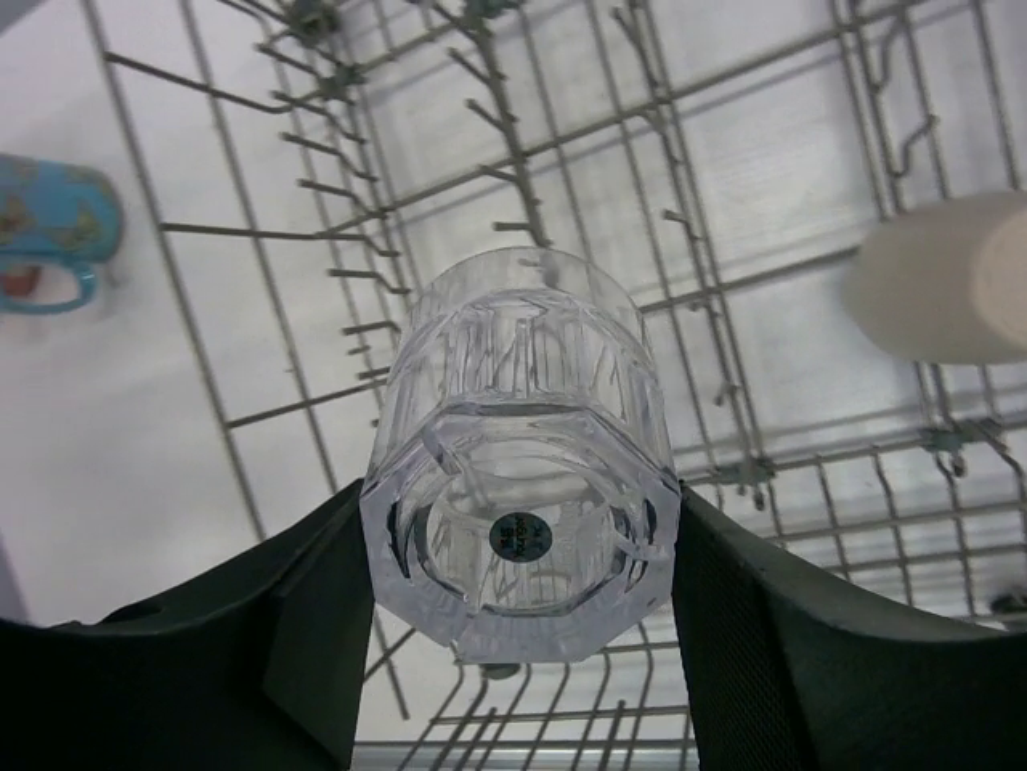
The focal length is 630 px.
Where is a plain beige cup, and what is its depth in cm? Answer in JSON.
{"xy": [936, 285], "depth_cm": 23.8}
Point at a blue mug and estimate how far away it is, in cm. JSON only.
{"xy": [61, 220], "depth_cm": 50.2}
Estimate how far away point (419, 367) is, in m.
0.126
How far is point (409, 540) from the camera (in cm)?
11.8
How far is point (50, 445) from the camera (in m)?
0.630
